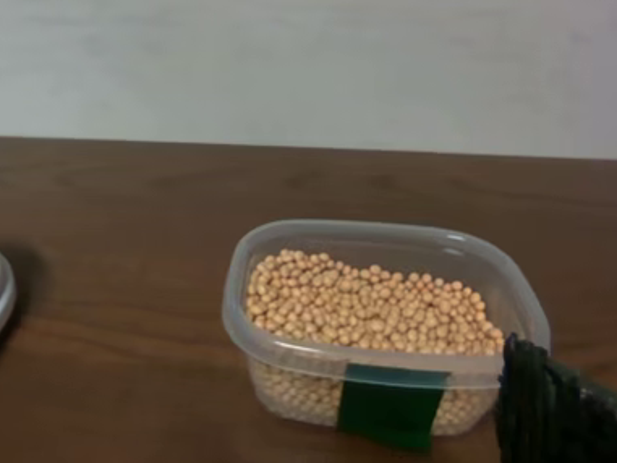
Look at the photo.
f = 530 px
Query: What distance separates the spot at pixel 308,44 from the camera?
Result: Around 55.0 centimeters.
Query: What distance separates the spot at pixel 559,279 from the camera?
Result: Around 42.9 centimeters.
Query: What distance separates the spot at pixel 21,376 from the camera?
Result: Around 30.1 centimeters.
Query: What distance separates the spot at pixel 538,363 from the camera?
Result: Around 9.2 centimeters.
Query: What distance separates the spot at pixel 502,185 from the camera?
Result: Around 56.3 centimeters.
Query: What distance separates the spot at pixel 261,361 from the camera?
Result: Around 25.2 centimeters.
